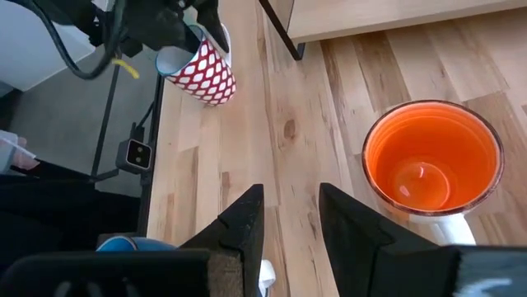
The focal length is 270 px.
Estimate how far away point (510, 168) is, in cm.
24.8
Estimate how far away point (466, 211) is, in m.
0.17
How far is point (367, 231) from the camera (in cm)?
6.7
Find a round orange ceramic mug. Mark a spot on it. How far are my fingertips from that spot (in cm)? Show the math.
Where the fingertips would meet: pixel (294, 194), depth ≈ 10.9 cm
Round orange ceramic mug: pixel (432, 161), depth ≈ 25.3 cm
Forward = object depth − fingertip depth = 25.3 − 10.9 = 14.4 cm
Right of the fingertips ≈ 14.6 cm
Down from the fingertips ≈ -0.7 cm
Distance = √(forward² + right² + down²) = √(14.4² + 14.6² + (-0.7)²) = 20.5 cm
